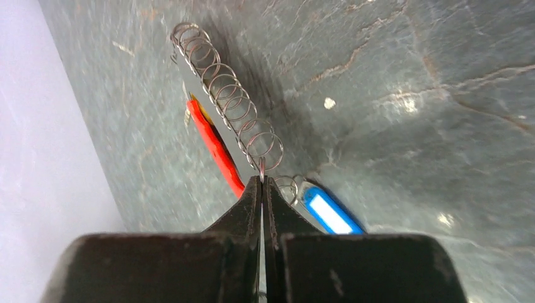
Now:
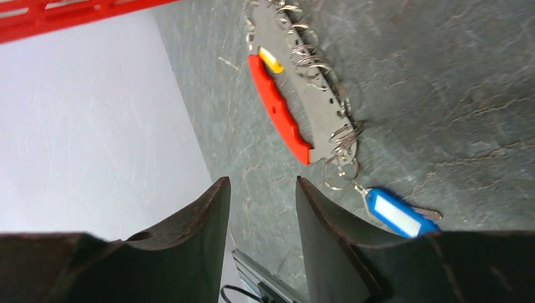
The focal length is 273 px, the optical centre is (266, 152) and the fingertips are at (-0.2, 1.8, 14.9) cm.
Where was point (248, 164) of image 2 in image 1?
[142, 148]
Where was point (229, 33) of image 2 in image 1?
[122, 18]
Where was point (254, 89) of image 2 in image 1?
[146, 71]
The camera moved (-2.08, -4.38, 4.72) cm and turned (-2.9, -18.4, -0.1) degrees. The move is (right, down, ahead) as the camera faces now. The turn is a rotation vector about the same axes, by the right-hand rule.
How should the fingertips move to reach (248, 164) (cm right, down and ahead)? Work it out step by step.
Match in image 1: (142, 148)
Lens distortion: small
Without the rotation = (142, 148) rotated by (2.9, 18.4, 0.1) degrees = (237, 135)
Disparity in y = 135 - 164 = -29 px
Pixels from centre = 135 - 152 = -17 px
Depth = (focal length · move down - pixels from centre · move ahead) / disparity = (273 · (-4.38) - (-17) · 4.72) / (-29) = (-1195.74 - (-80.24)) / (-29) = -1115.5 / (-29) = 38.5 cm
Right of the camera = (x - centre x) · depth / focal length = (248 - 266) · 38.5 / 273 = -2.5 cm
Down from the camera = (y - centre y) · depth / focal length = (164 - 152) · 38.5 / 273 = 1.7 cm
From the fingertips = (right, down, depth) - fingertips = (-2.5, 1.7, 38.5) - (-0.2, 1.8, 14.9) = (-2.3, -0.1, 23.6) cm
Would closing now pinch that exact spot? no
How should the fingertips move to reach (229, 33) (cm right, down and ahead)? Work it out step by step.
Match in image 1: (122, 18)
Lens distortion: small
Without the rotation = (122, 18) rotated by (2.9, 18.4, 0.1) degrees = (219, 15)
Disparity in y = 15 - 33 = -18 px
Pixels from centre = 15 - 152 = -137 px
Depth = (focal length · move down - pixels from centre · move ahead) / disparity = (273 · (-4.38) - (-137) · 4.72) / (-18) = (-1195.74 - (-646.64)) / (-18) = -549.1 / (-18) = 30.5 cm
Right of the camera = (x - centre x) · depth / focal length = (229 - 266) · 30.5 / 273 = -4.1 cm
Down from the camera = (y - centre y) · depth / focal length = (33 - 152) · 30.5 / 273 = -13.3 cm
From the fingertips = (right, down, depth) - fingertips = (-4.1, -13.3, 30.5) - (-0.2, 1.8, 14.9) = (-3.9, -15.1, 15.6) cm
Would closing now pinch that exact spot? no
